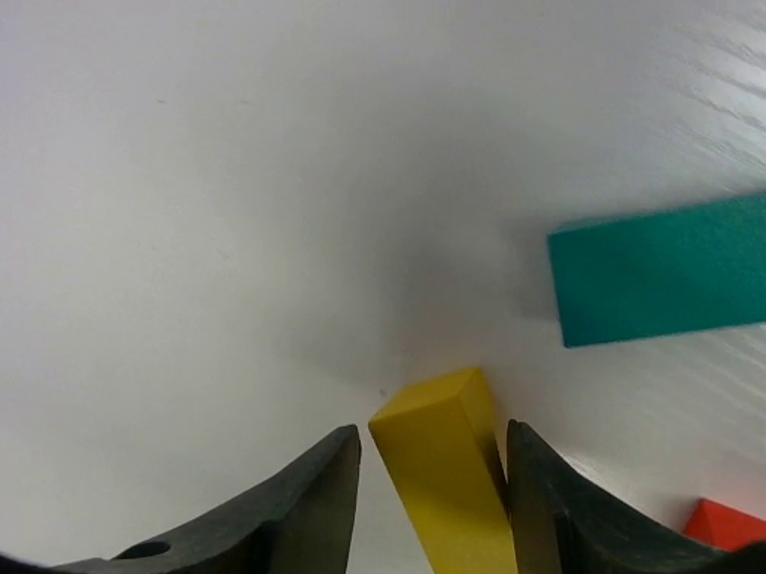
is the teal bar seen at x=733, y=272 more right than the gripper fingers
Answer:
Yes.
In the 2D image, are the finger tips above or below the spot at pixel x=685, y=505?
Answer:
Above.
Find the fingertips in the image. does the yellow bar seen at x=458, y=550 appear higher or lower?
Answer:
Lower.
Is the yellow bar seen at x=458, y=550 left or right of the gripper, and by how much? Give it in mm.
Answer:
Right 6 millimeters.
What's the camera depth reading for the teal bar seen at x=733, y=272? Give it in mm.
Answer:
Approximately 111 millimeters.
